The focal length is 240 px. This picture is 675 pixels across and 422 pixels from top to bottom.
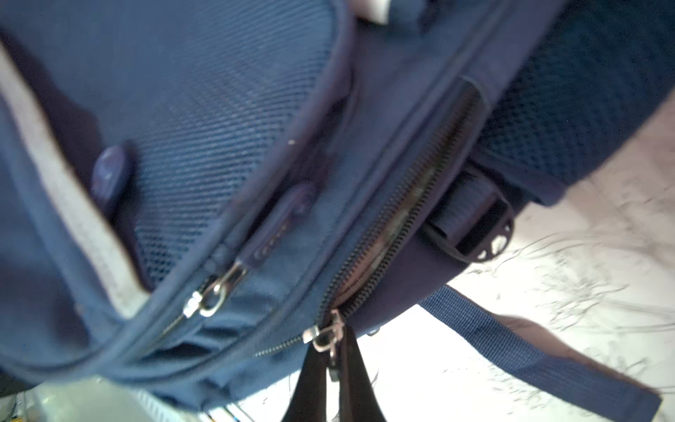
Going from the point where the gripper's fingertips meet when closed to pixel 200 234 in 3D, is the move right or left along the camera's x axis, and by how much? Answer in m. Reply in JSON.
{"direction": "left", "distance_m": 0.036}

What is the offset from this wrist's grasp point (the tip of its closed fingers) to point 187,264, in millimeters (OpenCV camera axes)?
(-38, -35, -29)

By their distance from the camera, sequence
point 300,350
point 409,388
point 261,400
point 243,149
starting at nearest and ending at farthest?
point 243,149, point 300,350, point 409,388, point 261,400

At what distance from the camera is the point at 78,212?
0.256 ft

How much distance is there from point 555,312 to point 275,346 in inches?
6.68

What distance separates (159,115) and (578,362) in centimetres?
24.8

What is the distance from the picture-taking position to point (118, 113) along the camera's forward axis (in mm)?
92

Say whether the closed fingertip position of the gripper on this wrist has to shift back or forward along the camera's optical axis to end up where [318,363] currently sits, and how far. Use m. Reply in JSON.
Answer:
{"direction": "back", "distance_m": 0.022}

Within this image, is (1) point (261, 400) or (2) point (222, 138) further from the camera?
(1) point (261, 400)

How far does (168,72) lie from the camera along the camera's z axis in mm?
87

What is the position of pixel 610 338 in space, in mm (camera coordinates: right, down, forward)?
(162, 72, 138)

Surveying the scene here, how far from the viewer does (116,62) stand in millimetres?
102

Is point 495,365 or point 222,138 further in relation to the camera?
point 495,365

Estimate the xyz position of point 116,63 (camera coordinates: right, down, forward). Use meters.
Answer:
(-0.092, -0.057, 0.102)

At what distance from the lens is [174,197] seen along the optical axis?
7.0 cm

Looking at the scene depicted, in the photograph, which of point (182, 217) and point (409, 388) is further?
point (409, 388)

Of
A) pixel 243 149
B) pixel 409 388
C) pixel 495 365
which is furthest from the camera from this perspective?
pixel 409 388

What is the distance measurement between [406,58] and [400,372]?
207mm

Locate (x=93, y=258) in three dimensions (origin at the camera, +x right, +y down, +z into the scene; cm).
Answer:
(-7.3, 1.5, 7.3)

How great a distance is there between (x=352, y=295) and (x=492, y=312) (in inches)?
4.91

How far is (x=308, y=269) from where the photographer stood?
0.084 m

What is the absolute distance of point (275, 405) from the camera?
24.5 centimetres

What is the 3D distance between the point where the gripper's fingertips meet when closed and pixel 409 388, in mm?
142

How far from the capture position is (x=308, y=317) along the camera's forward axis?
0.294 feet

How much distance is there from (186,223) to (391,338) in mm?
178

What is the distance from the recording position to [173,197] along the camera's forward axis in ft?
0.231
